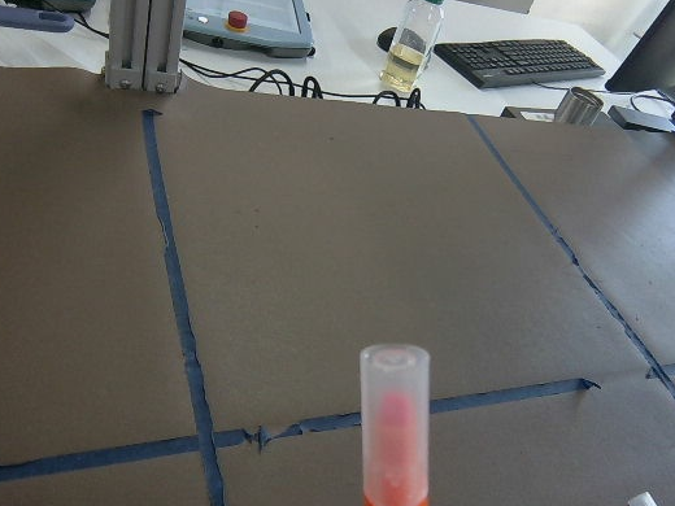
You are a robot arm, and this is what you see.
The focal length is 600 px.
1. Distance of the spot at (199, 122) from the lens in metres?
Depth: 0.595 m.
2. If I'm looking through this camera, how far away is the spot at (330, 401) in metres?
It's about 0.407 m away.
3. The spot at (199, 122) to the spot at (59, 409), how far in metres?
Around 0.328 m, point to point.
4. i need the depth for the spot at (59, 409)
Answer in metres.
Roughly 0.352 m from the viewpoint.
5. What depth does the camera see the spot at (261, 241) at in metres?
Approximately 0.500 m.
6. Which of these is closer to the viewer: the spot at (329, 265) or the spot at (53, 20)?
The closer one is the spot at (329, 265).
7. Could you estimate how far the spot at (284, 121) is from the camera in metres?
Depth: 0.643 m.
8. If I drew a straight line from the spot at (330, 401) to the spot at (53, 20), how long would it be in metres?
About 0.526 m, straight-line.
